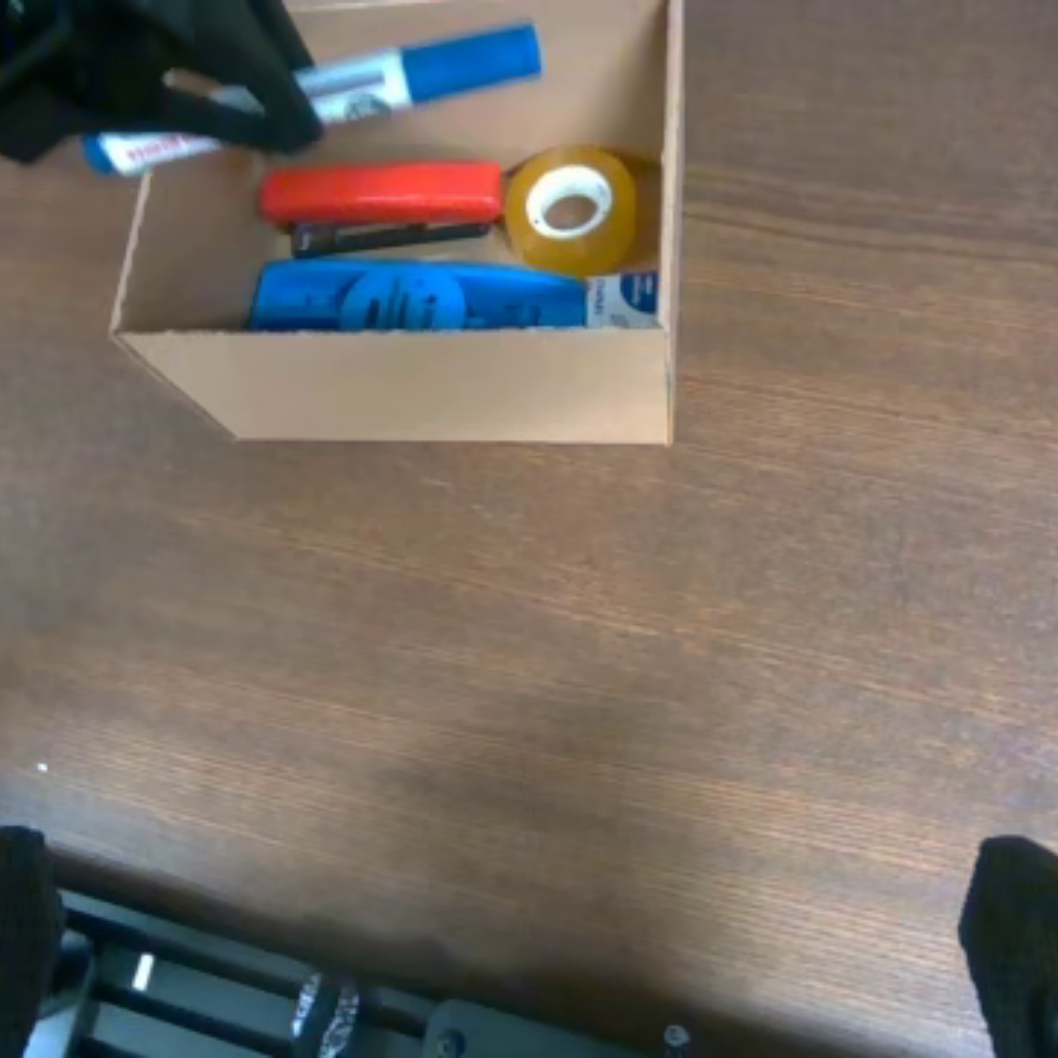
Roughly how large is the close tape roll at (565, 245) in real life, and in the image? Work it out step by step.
Real size ≈ 5.5 cm
Edges: (506, 211), (636, 211)
Apparent size = 636 - 506 = 130 px
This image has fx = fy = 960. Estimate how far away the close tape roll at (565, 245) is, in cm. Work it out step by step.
Depth = focal length · real size / apparent size = 960 · 5.5 / 130 = 40.6 cm
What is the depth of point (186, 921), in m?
0.371
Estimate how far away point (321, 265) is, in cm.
41.1
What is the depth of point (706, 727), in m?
0.359
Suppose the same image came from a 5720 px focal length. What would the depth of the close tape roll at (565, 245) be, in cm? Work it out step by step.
Depth = focal length · real size / apparent size = 5720 · 5.5 / 130 = 242.0 cm
